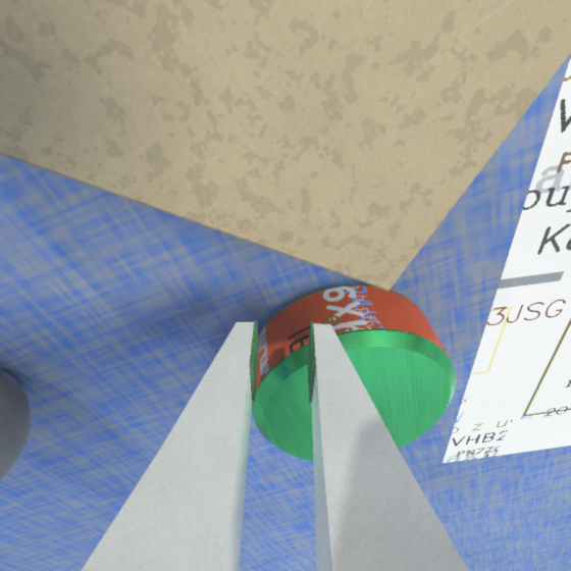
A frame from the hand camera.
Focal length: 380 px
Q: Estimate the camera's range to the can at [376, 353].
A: 13 centimeters
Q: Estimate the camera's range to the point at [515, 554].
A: 40 centimeters
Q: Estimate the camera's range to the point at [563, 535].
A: 38 centimeters
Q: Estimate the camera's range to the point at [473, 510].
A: 32 centimeters
